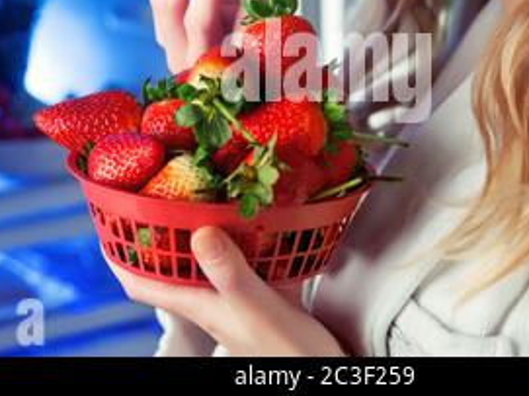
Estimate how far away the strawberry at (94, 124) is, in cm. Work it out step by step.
Edges: (45, 135), (137, 99)
True size ≈ 4.4 cm
Size in the image = √((137 − 45)² + (135 − 99)²) = 99 px
Focal length ≈ 1980 px
Distance = focal length × true size / size in the image = 1980 × 4.4 / 99 = 88.0 cm
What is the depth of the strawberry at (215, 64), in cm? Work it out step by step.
Edges: (188, 83), (224, 47)
True size ≈ 2.2 cm
Size in the image = √((224 − 188)² + (83 − 47)²) = 51 px
Distance = focal length × true size / size in the image = 1980 × 2.2 / 51 = 85.4 cm
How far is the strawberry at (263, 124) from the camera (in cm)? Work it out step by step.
Edges: (216, 152), (327, 136)
True size ≈ 4.8 cm
Size in the image = √((327 − 216)² + (152 − 136)²) = 112 px
Distance = focal length × true size / size in the image = 1980 × 4.8 / 112 = 84.9 cm
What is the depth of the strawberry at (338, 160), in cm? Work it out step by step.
Edges: (341, 141), (341, 183)
True size ≈ 1.8 cm
Size in the image = 183 − 141 = 42 px
Distance = focal length × true size / size in the image = 1980 × 1.8 / 42 = 84.9 cm
